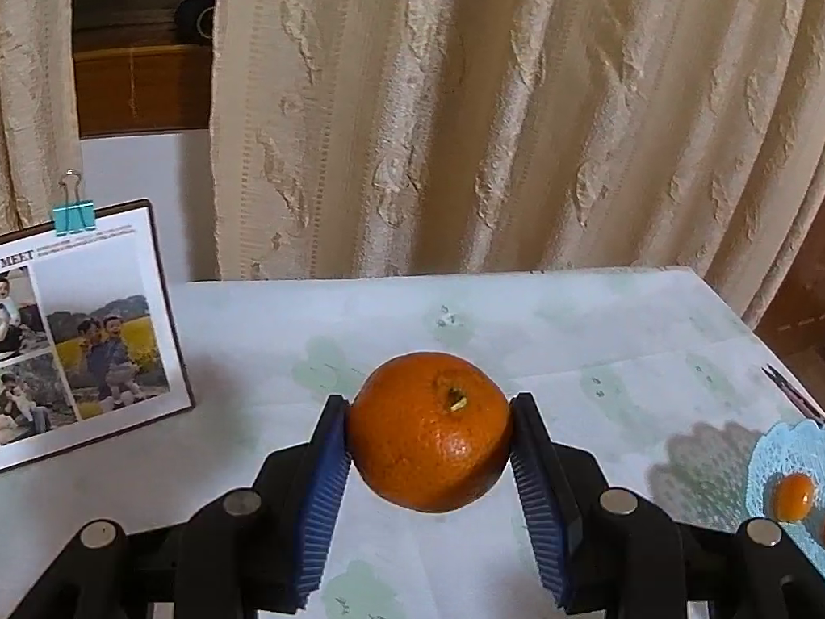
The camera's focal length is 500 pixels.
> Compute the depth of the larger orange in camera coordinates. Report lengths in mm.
101
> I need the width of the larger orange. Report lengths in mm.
36
